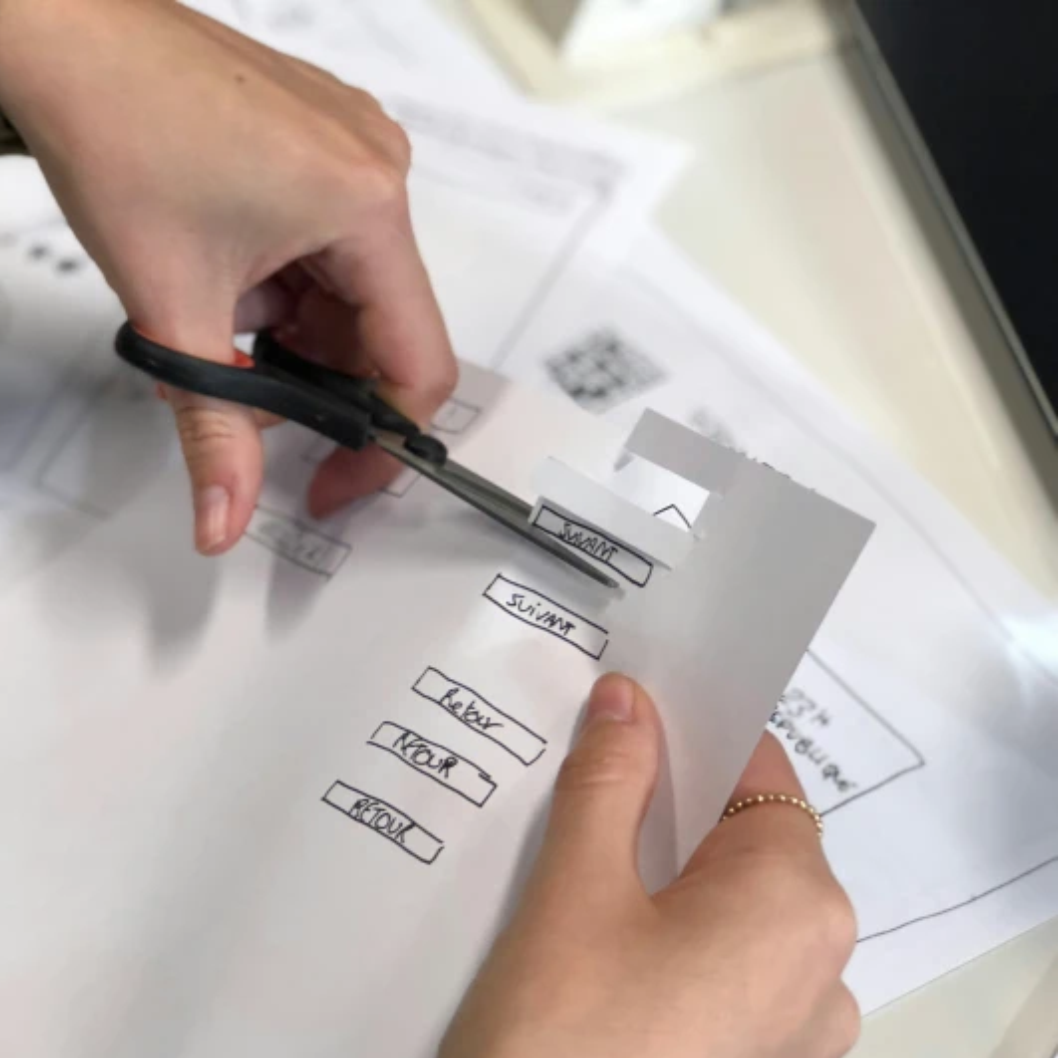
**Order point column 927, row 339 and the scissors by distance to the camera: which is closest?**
the scissors

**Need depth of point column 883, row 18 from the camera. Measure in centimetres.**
56.8 cm

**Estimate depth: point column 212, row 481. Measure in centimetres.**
43.8 cm

